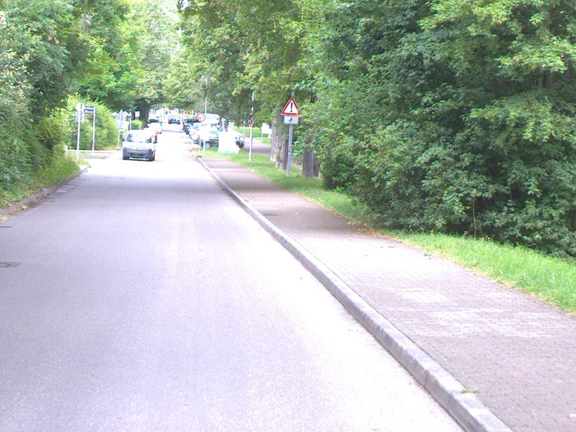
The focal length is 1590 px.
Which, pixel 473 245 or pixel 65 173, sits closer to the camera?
pixel 473 245

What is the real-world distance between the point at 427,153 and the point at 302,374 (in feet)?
56.0

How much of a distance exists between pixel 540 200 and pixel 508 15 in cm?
472

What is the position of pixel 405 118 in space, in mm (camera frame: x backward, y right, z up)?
(-29393, 2173, 1799)

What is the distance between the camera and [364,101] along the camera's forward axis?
95.7 feet

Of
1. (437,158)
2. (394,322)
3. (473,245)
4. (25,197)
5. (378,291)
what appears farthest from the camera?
(25,197)

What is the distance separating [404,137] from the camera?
92.2 feet

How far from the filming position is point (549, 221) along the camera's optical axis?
89.1 ft

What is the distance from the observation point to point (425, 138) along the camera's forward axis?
28829 millimetres

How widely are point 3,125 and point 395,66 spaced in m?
8.96

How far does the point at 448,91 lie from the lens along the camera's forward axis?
92.4 feet

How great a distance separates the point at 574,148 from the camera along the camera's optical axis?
27319 millimetres

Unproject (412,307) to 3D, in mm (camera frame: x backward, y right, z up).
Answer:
(-15585, 1218, -887)

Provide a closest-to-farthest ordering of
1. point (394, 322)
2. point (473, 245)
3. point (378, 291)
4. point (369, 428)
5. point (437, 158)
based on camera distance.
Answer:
point (369, 428)
point (394, 322)
point (378, 291)
point (473, 245)
point (437, 158)

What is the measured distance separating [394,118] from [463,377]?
19.4 metres

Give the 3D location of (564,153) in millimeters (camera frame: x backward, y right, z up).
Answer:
(-27277, 4736, 1067)

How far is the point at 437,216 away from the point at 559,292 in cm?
1190

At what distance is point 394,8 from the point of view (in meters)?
28.0

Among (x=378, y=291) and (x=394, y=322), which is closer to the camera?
(x=394, y=322)

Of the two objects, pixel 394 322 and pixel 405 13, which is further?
pixel 405 13

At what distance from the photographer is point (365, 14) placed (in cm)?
2754

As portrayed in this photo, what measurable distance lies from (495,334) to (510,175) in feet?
51.0

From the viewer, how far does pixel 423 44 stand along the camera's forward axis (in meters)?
27.7
